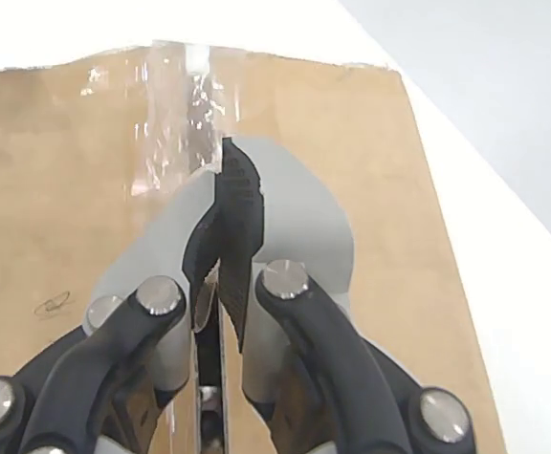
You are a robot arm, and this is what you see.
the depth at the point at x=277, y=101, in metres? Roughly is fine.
0.25
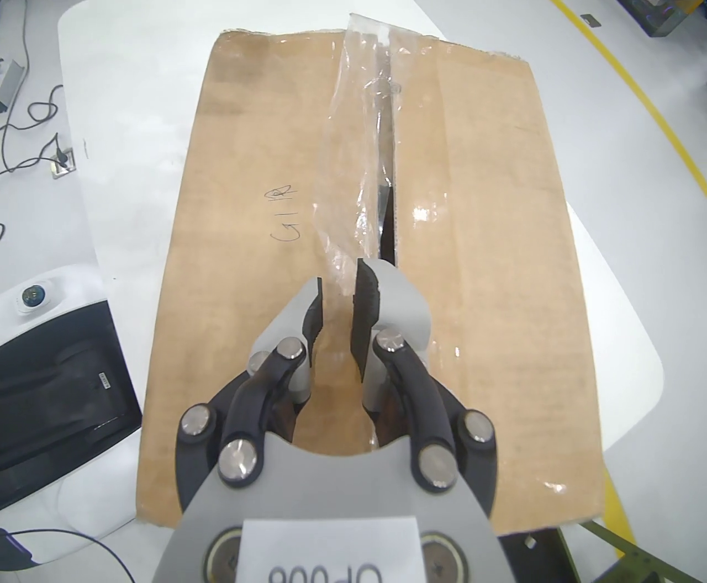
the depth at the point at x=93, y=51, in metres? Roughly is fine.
0.38
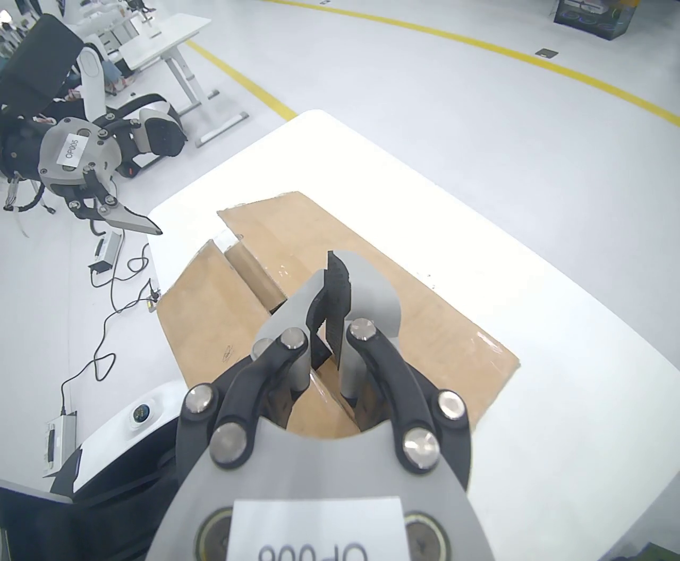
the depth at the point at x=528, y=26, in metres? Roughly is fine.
1.69
